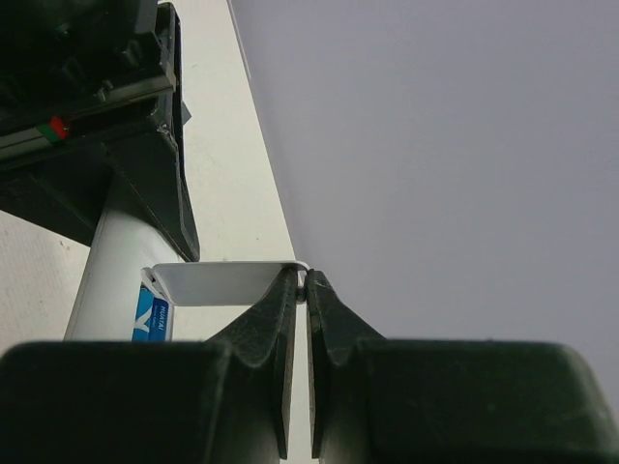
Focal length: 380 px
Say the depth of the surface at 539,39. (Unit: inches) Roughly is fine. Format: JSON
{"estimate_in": 23}
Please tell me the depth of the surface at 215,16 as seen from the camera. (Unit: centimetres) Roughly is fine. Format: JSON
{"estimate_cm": 66}
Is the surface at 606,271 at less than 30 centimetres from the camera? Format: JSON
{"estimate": false}
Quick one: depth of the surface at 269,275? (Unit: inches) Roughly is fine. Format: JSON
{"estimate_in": 6}
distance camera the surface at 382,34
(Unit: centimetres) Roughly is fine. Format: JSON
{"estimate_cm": 67}
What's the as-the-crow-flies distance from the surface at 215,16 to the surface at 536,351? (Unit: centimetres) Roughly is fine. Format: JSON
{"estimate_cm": 76}
